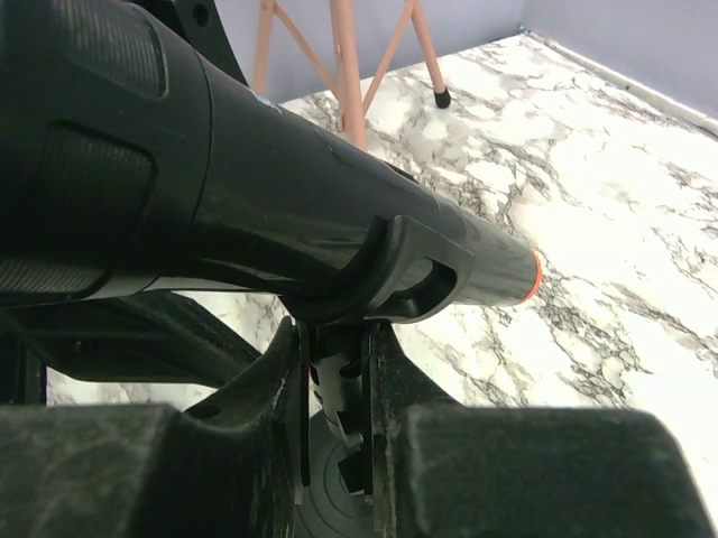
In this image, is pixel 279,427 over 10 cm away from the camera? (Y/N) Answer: N
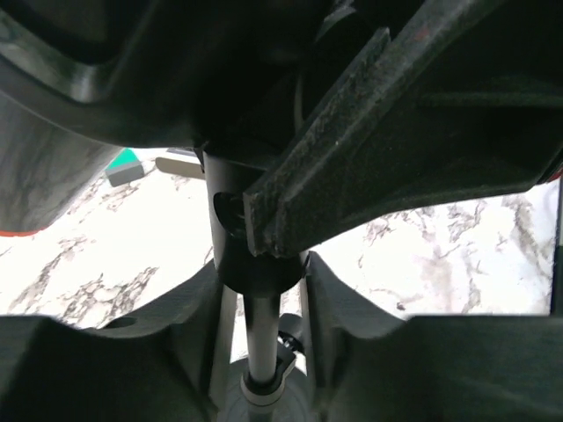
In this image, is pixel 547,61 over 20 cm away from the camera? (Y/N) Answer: N
